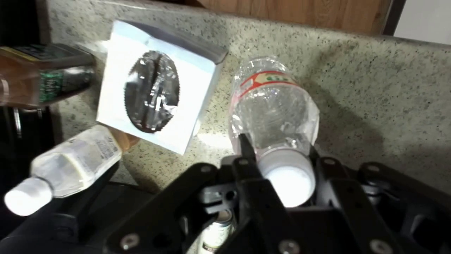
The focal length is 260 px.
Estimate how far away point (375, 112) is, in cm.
39.5
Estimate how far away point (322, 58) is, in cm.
38.2
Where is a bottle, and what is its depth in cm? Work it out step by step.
Position in the image: (68, 168)
Opposite edges: (58, 145), (82, 190)
Size in the image = √((82 - 58)² + (190 - 145)²) = 51 px
Real size ≈ 6.1 cm
Depth = focal length × real size / size in the image = 260 × 6.1 / 51 = 31.1 cm
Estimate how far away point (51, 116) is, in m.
0.476
